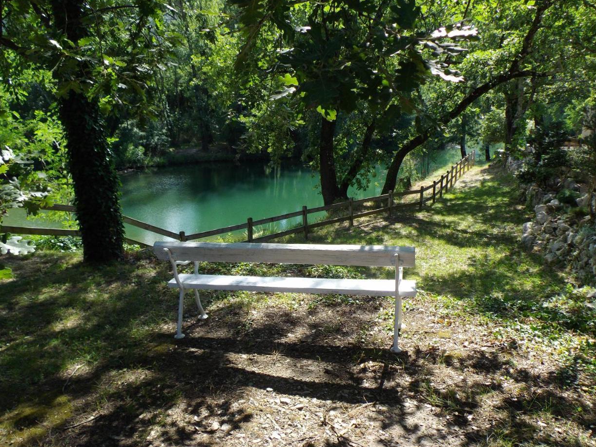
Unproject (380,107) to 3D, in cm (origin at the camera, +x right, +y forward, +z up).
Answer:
(46, 234, 66)

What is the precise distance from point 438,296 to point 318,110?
10.7 ft

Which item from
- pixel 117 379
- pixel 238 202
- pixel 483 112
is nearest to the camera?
pixel 117 379

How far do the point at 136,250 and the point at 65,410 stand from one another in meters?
5.46

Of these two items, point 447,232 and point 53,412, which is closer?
point 53,412

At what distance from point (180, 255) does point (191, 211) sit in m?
19.2

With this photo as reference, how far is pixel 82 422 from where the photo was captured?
286 centimetres

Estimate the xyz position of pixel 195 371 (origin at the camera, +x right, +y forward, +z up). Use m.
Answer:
(-0.85, 3.45, -1.23)

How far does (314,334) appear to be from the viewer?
4.02 metres

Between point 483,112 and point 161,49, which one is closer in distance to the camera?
point 161,49

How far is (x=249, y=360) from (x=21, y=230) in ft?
21.9

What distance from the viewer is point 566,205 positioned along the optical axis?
353 inches

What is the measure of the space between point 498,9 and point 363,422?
411 inches

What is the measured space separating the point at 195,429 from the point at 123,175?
1238 inches

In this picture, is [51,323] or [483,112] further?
[483,112]

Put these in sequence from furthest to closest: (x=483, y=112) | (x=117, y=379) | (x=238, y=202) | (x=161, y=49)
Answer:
(x=483, y=112), (x=238, y=202), (x=161, y=49), (x=117, y=379)

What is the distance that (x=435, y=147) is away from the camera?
2571 centimetres

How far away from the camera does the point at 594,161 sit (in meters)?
7.70

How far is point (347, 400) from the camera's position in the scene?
9.90 ft

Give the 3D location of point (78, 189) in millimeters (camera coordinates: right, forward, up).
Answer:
(-3523, 6652, 546)

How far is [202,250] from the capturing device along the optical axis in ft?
13.1

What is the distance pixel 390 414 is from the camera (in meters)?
2.85

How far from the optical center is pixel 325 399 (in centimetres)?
304
